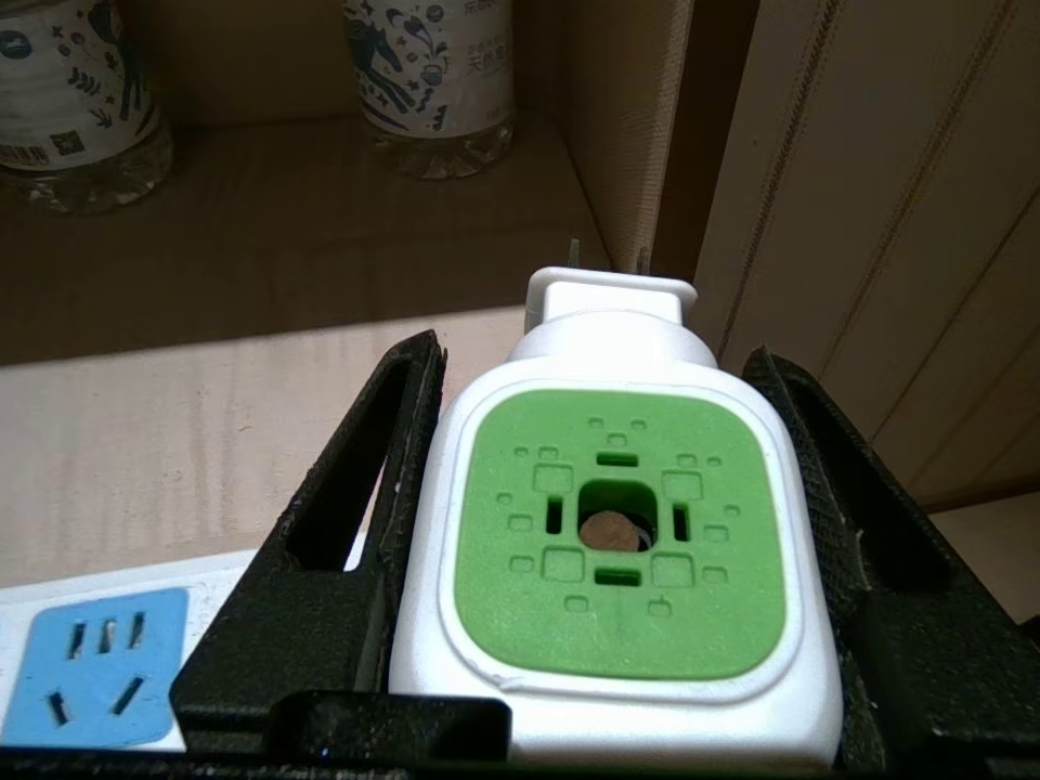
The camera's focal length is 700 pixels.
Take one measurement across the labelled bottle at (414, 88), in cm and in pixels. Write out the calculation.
Physical size ≈ 6.6 cm
Opposite edges: (359, 90), (513, 85)
Size in the image = √((513 − 359)² + (90 − 85)²) = 154 px
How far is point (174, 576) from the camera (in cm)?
17.6
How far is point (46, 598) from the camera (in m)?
0.169
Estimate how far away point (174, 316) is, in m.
0.268
